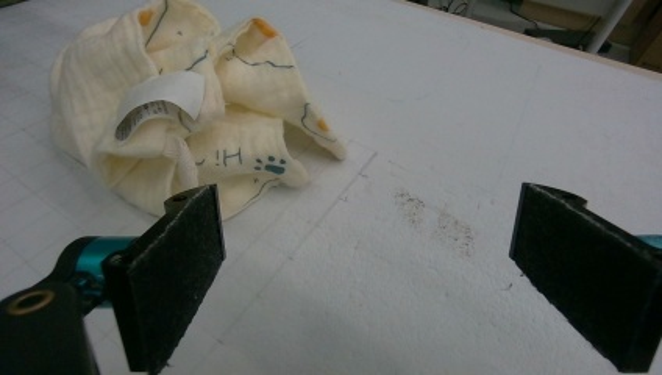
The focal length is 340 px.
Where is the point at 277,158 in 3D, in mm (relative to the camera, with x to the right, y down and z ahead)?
(-28, -15, 179)

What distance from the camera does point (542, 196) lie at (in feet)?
0.277

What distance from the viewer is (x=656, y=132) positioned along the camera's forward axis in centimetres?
26.3

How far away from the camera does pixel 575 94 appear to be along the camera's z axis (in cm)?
29.4

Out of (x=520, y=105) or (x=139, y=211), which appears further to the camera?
(x=520, y=105)

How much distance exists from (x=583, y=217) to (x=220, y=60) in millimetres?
179

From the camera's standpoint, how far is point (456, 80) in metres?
0.295

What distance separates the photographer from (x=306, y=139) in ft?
0.749

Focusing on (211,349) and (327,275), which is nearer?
(211,349)

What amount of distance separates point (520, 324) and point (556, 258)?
9.1 centimetres

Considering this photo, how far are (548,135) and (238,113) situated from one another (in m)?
0.222

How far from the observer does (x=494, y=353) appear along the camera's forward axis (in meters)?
0.143

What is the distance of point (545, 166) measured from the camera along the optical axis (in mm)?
227

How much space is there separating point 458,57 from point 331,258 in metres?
0.255

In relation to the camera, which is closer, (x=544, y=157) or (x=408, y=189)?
(x=408, y=189)

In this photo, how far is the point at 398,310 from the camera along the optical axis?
15.4cm

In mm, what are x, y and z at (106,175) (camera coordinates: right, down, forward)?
(-113, -6, 170)

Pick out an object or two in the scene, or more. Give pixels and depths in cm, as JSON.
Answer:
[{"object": "white care label", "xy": [153, 102], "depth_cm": 15.3}]
